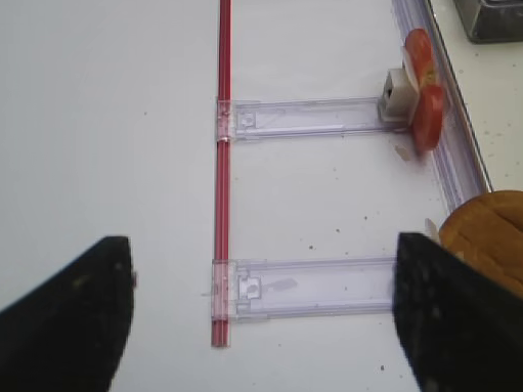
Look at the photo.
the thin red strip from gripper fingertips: 0.235 m
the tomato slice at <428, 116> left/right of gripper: Right
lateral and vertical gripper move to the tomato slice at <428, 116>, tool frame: Right 0.116 m; down 0.032 m
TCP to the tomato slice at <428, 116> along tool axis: 0.226 m
